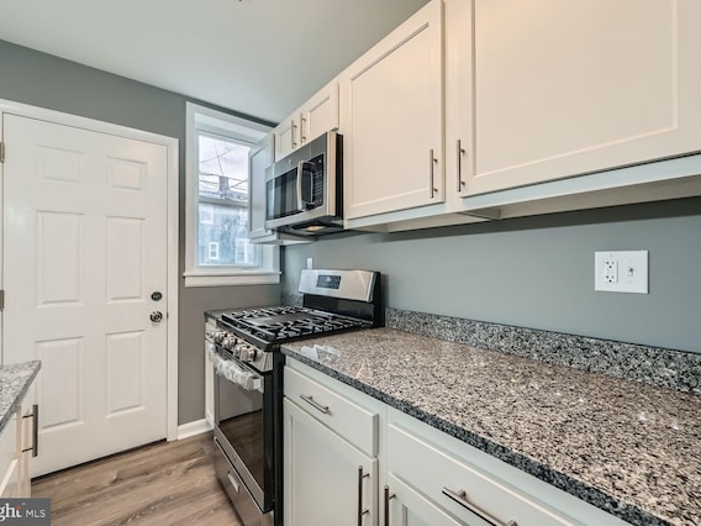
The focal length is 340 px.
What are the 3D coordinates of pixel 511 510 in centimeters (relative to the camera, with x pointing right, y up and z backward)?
(30, -46, -62)

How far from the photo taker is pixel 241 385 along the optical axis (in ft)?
4.95

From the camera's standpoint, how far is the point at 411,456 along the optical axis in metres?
0.83

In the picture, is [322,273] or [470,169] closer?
[470,169]

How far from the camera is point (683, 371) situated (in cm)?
87

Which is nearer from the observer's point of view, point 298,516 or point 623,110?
point 623,110

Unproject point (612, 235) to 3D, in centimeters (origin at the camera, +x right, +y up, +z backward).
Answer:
(82, 9, -103)

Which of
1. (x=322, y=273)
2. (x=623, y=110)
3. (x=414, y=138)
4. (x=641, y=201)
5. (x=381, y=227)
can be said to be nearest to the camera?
(x=623, y=110)

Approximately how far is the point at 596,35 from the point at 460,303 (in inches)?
38.9

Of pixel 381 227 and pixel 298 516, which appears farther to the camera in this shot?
pixel 381 227

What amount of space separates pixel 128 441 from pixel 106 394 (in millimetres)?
350

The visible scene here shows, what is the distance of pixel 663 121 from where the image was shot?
0.68 m

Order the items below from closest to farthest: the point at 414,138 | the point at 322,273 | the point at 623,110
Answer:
the point at 623,110 → the point at 414,138 → the point at 322,273

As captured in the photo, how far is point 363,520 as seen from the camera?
0.96 metres

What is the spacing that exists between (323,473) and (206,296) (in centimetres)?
177

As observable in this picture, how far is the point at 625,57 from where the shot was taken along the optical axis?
2.41ft

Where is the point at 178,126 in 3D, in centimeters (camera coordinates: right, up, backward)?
(-121, 96, -244)

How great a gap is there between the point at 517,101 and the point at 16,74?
8.50ft

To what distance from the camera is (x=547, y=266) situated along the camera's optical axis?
118 cm

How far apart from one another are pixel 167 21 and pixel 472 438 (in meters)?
2.18

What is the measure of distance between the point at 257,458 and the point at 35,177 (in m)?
1.99

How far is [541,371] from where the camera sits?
41.4 inches

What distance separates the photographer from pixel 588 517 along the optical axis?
1.72ft
